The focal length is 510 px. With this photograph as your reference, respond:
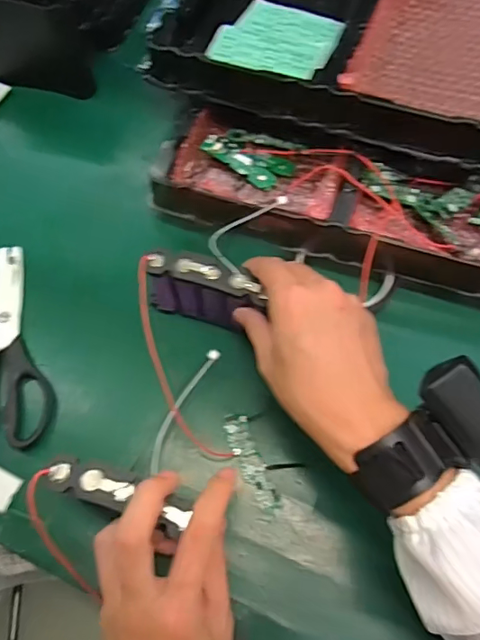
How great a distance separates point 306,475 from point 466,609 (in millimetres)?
168

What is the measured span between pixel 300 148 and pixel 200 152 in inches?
3.88

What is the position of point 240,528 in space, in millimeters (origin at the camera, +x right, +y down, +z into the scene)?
(0, 156, 381)

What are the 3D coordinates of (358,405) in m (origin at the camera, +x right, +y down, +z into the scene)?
(0.070, 0.050, 0.302)

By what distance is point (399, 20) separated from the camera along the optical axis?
52.0 centimetres

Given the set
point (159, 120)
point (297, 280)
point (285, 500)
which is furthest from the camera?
point (159, 120)

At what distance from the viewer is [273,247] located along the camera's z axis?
46.7 centimetres

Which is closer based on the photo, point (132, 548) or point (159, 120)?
point (132, 548)

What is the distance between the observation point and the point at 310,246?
1.512 ft

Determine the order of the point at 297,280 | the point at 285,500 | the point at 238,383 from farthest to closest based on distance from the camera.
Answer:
the point at 238,383, the point at 285,500, the point at 297,280

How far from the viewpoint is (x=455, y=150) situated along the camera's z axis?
461mm

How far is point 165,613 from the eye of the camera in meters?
0.28

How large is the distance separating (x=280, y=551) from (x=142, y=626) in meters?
0.13

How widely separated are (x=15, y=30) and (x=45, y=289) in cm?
28.7

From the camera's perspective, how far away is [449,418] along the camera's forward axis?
0.29 meters

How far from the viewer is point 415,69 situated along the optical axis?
48.6 cm

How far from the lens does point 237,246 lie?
1.544ft

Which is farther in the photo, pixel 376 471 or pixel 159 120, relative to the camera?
pixel 159 120

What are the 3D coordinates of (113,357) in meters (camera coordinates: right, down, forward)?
(-0.116, 0.034, 0.460)

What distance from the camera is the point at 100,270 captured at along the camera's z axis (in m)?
0.49

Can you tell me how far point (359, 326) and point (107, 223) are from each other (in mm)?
299

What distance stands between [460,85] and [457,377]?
12.91 inches

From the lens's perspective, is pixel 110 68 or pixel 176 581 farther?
pixel 110 68
